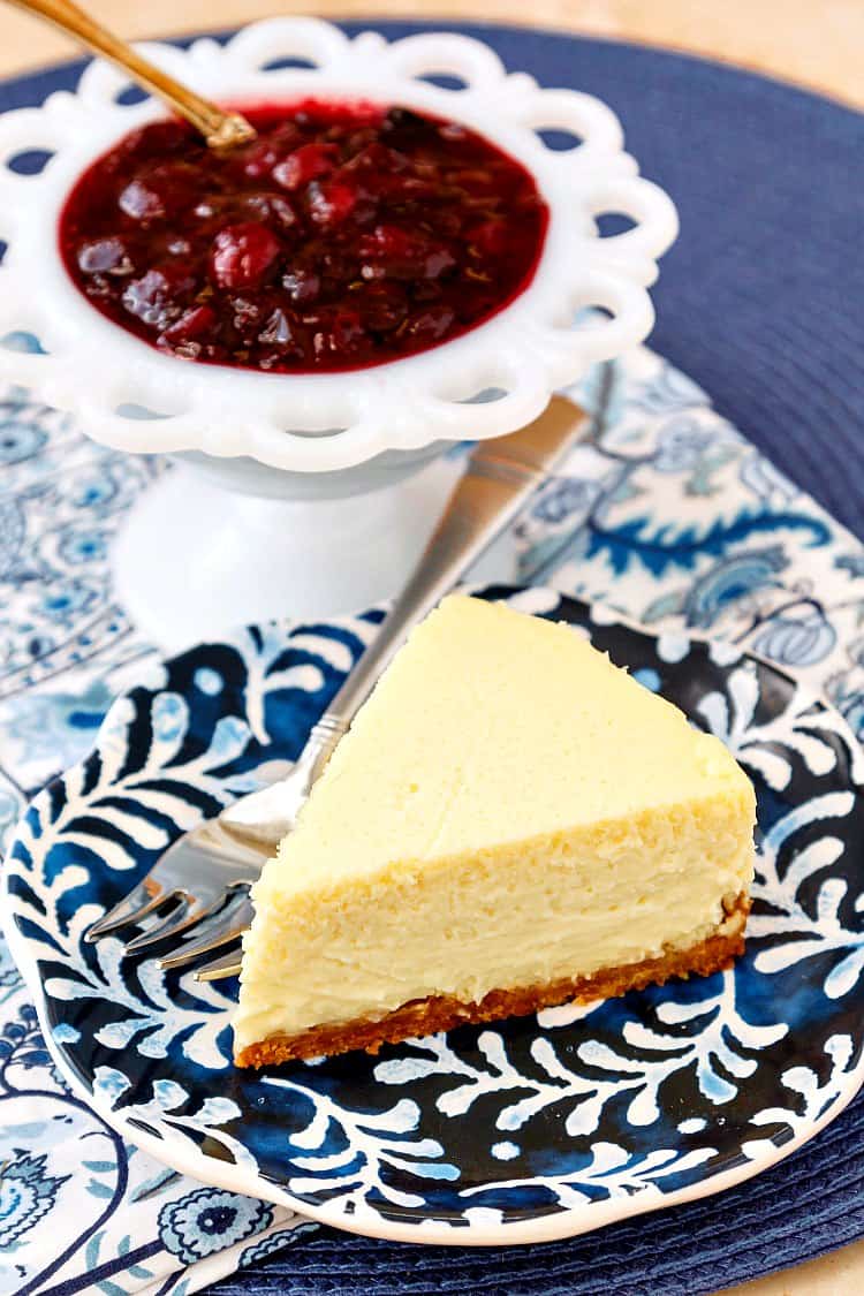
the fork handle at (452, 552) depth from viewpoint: 544 mm
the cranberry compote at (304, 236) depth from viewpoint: 514 mm
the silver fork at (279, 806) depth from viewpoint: 498 mm
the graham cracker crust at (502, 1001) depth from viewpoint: 480 mm
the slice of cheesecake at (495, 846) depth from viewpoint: 460 mm
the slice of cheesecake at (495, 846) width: 74 mm
